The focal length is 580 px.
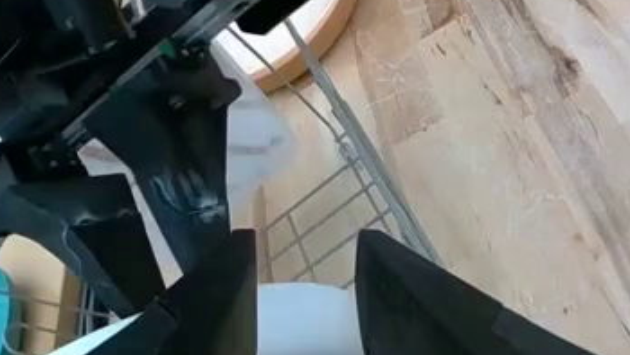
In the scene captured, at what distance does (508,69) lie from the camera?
41.4cm

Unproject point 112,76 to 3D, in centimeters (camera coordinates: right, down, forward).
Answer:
(-6.6, -3.3, 18.2)

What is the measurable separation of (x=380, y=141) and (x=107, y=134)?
0.977ft

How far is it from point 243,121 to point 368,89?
14.0 centimetres

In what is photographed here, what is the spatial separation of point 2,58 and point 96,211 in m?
0.066

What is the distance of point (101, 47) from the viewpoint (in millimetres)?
180

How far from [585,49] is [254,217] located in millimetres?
270

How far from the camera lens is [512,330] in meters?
0.071

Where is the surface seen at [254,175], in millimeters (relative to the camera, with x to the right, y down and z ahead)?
(-43, -1, 409)

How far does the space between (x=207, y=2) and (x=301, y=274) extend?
0.304 metres

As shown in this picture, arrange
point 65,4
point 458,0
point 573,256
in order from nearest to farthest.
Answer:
point 65,4 → point 573,256 → point 458,0

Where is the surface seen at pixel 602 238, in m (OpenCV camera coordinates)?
(0.150, 0.032, 0.331)

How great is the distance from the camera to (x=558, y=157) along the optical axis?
1.197 ft

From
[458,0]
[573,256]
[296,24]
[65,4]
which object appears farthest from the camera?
[296,24]

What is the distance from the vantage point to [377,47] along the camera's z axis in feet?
1.650

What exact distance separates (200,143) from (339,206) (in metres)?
0.256

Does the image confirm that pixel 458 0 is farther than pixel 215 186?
Yes

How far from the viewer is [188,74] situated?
184 millimetres

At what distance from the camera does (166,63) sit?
0.176m

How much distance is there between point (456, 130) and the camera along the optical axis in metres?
0.416

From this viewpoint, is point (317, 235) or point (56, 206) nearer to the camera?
point (56, 206)

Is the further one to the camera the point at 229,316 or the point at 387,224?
the point at 387,224

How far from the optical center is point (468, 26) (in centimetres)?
45.2
